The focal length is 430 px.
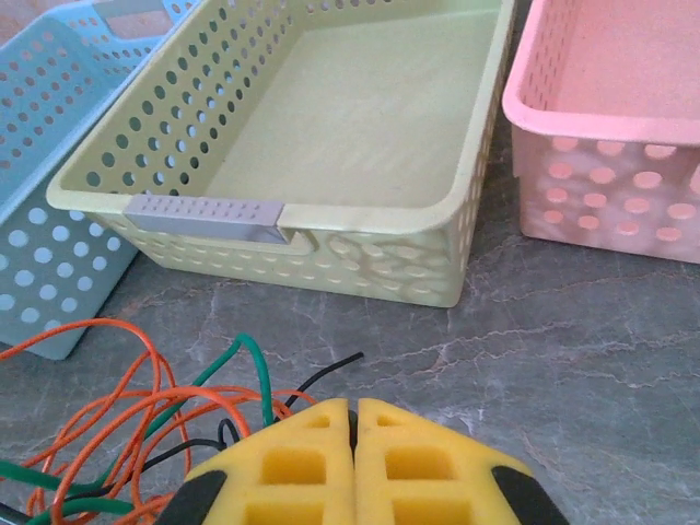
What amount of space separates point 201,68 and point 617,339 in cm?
29.8

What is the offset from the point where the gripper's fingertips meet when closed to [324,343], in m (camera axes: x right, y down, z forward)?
(-0.016, 0.008, 0.122)

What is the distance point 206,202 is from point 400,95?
0.19 metres

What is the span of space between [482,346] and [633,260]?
0.263 ft

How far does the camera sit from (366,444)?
0.233ft

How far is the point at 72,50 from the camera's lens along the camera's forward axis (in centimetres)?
41.1

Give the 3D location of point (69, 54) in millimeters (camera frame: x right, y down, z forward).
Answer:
(-276, -198, 410)

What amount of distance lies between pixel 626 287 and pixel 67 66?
19.61 inches

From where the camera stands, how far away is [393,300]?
8.41 inches

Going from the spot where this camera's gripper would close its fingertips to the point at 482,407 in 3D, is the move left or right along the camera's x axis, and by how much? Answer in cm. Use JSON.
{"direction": "right", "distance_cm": 5.3}

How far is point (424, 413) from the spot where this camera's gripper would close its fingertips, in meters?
0.10

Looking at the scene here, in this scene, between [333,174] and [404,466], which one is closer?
[404,466]

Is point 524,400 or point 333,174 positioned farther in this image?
point 333,174

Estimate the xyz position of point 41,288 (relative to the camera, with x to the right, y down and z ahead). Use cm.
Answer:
(-17.2, 1.6, 23.2)

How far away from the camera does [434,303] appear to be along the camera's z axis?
0.20m

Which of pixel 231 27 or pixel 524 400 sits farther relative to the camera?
pixel 231 27

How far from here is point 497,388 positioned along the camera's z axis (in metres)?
0.18

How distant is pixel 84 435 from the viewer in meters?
0.22

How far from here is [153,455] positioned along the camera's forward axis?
0.21 m

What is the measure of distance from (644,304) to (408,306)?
103 mm

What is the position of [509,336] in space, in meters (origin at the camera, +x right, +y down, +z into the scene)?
(0.070, 0.035, 0.192)

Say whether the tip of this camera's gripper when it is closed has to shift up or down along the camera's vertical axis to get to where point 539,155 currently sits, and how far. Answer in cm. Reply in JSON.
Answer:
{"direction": "up", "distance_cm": 7.4}

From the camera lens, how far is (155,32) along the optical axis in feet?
1.22

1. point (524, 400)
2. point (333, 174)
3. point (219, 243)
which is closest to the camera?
point (524, 400)

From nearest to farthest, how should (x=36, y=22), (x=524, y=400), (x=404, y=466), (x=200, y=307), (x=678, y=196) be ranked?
(x=404, y=466)
(x=678, y=196)
(x=524, y=400)
(x=200, y=307)
(x=36, y=22)

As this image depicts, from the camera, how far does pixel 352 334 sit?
0.21m

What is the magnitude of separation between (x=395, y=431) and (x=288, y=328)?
0.515 feet
